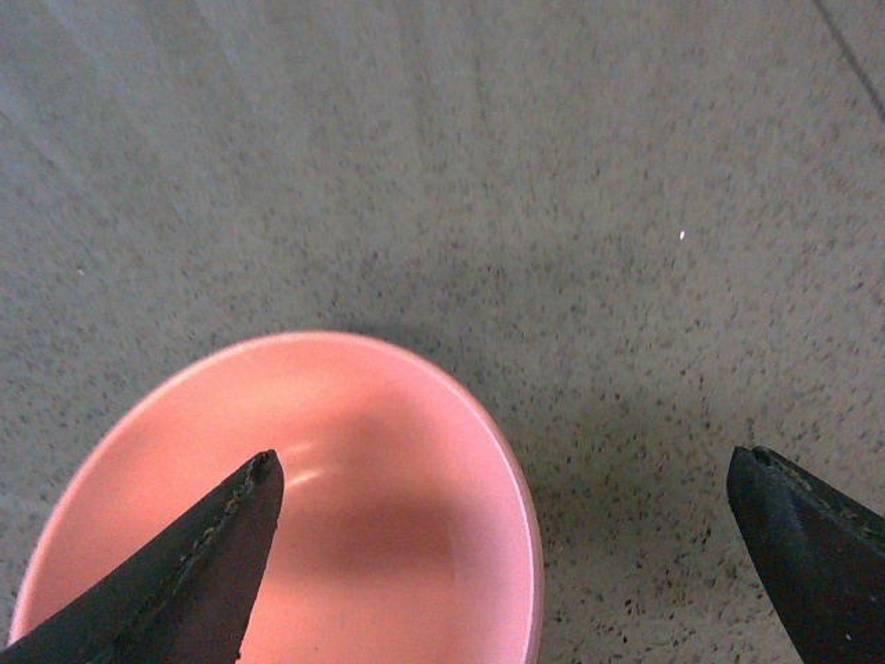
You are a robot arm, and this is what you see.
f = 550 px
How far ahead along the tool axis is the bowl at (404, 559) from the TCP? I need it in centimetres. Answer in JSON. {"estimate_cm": 4.5}
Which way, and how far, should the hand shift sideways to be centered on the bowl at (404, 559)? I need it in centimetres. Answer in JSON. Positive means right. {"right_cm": -2.1}
